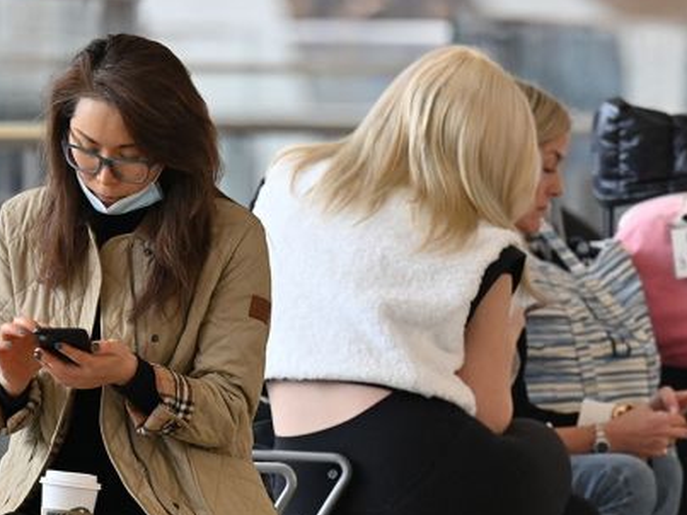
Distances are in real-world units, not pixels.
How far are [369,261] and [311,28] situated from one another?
31.1 meters

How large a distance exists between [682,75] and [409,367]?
14.9m

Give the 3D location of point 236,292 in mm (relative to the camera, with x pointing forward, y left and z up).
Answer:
(9458, 157, -51)

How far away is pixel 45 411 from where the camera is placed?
9.39m

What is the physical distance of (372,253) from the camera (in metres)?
10.0

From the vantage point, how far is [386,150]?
1022 cm

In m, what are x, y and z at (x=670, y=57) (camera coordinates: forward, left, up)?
(24.52, -1.24, 0.76)

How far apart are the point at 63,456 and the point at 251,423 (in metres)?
0.28

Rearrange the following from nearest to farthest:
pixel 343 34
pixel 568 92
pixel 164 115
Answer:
pixel 164 115
pixel 568 92
pixel 343 34

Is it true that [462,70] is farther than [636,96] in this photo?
No

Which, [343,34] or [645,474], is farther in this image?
[343,34]

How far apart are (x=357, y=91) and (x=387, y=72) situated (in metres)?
4.20

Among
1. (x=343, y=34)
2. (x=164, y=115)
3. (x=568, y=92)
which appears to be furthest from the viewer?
(x=343, y=34)

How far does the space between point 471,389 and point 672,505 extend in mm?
1102

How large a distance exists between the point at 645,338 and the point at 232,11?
36812 millimetres

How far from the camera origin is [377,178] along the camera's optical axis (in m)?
10.2

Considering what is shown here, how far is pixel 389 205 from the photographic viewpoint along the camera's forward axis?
33.3ft

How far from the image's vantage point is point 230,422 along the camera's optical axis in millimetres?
9306

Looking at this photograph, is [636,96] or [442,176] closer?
[442,176]

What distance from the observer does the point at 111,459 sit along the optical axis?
30.5ft

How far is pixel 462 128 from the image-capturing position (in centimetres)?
1008

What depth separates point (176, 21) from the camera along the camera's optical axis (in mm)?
47861

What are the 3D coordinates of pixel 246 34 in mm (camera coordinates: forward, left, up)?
(41641, 625, 1433)
